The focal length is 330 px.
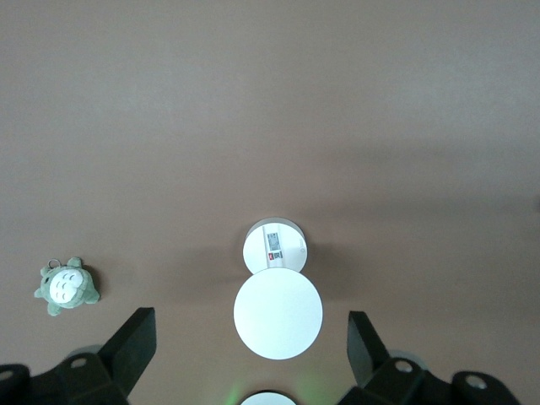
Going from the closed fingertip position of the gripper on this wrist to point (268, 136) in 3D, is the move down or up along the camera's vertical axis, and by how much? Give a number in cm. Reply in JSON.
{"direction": "up", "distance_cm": 18.7}

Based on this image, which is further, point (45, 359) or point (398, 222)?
point (45, 359)

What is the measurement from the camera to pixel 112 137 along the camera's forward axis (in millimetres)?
586

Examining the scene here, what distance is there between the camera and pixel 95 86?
56.5 cm

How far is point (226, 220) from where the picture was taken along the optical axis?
0.622m

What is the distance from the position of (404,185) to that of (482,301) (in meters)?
0.300

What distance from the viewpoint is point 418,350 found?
68.6 centimetres

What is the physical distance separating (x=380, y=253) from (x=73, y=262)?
1.971 ft

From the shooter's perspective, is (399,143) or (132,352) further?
(399,143)

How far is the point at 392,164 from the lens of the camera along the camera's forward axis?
23.45 inches

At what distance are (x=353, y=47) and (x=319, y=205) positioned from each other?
0.913ft

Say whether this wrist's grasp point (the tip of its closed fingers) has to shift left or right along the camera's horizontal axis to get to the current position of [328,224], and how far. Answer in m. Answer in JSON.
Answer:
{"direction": "right", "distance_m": 0.117}

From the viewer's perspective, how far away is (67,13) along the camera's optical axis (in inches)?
21.17

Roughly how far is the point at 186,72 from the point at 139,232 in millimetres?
309

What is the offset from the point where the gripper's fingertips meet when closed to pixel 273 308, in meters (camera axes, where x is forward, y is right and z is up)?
(0.266, 0.012, -0.072)

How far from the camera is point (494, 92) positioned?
563 mm

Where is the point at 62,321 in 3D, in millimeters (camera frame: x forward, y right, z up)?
(677, -440, -240)

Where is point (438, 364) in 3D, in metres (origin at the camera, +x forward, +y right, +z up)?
(0.693, 0.354, -0.338)

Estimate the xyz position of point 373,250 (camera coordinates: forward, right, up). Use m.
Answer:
(0.634, 0.196, -0.086)

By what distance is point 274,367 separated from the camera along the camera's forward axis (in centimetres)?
70.3

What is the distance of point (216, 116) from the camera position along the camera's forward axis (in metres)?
0.577

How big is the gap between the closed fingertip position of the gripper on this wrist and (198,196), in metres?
0.472

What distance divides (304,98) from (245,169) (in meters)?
0.163

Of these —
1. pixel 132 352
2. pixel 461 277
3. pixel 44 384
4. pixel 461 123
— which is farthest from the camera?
pixel 461 277

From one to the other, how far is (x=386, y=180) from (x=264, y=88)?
0.906ft

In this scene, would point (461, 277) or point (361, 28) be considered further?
point (461, 277)

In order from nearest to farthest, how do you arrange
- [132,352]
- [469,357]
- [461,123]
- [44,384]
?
[44,384] < [132,352] < [461,123] < [469,357]
